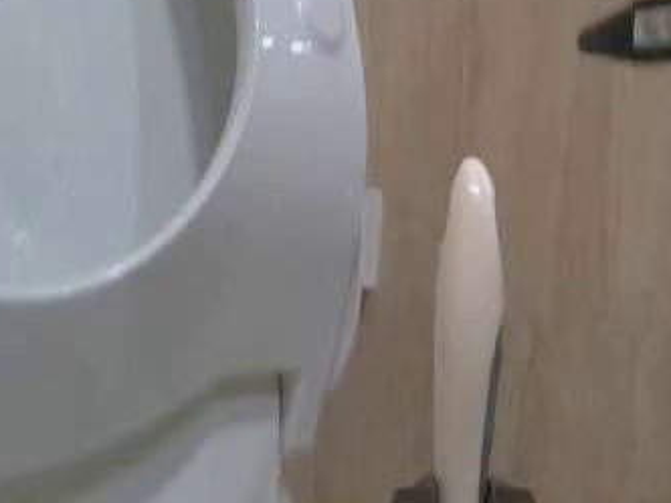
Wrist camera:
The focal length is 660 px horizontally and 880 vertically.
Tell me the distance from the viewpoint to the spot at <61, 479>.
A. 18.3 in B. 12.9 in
B
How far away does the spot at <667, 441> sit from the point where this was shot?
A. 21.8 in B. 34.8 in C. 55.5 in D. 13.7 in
A
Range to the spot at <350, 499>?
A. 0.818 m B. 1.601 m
A
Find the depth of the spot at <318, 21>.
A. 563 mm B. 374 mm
B
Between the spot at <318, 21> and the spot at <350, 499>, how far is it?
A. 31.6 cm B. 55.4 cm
B
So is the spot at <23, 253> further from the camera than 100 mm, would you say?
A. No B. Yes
B
